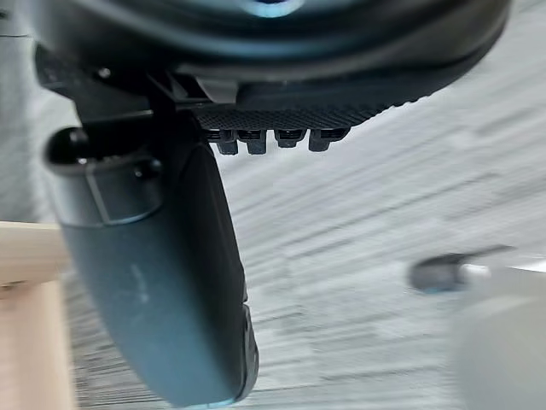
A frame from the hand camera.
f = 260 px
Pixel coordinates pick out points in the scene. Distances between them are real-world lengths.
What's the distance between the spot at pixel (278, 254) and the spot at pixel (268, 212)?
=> 12.0 centimeters
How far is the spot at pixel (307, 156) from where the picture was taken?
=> 67.3 centimeters
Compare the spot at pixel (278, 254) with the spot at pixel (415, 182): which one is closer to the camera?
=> The spot at pixel (415, 182)
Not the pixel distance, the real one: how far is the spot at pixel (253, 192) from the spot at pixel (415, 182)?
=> 41.2 centimeters
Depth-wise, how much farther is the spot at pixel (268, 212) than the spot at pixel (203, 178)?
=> 65.2 centimeters
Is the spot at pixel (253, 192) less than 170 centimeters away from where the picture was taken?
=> Yes
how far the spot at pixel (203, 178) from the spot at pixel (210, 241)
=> 1.6 centimeters
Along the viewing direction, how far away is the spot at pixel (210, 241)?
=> 6.6 centimeters
